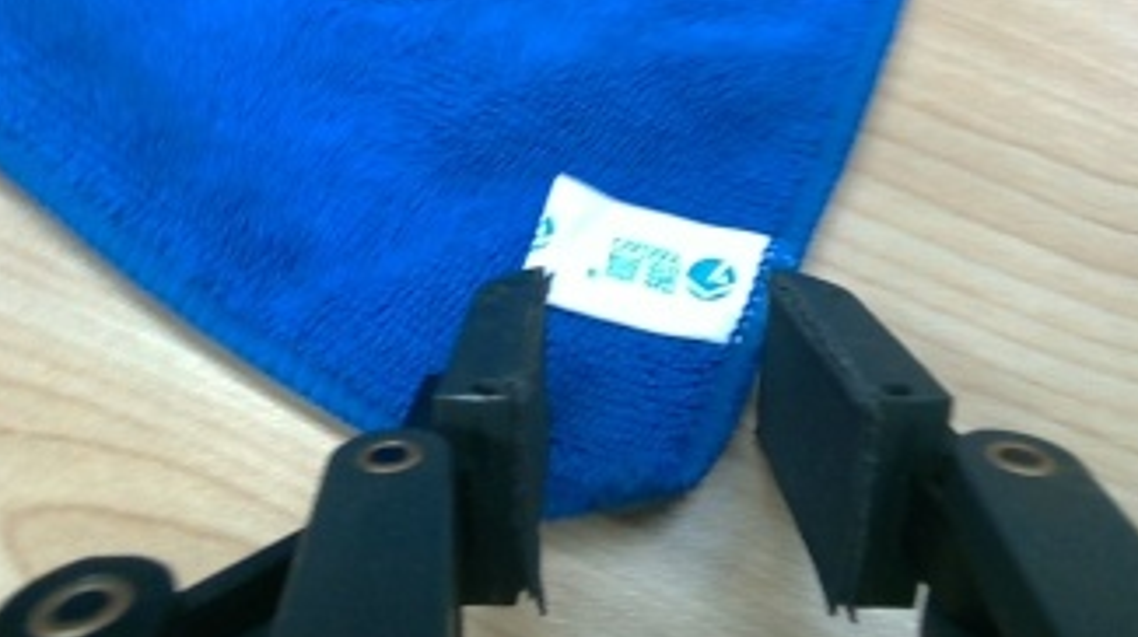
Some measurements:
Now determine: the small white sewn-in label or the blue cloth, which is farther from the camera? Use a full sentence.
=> Out of the small white sewn-in label and the blue cloth, the one further from the camera is the blue cloth.
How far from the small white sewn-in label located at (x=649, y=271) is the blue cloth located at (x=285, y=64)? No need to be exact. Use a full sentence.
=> As the crow flies, the blue cloth located at (x=285, y=64) to the small white sewn-in label located at (x=649, y=271) is 72mm.
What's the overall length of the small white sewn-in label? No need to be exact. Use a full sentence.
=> The maximum extent of the small white sewn-in label is roughly 30mm.
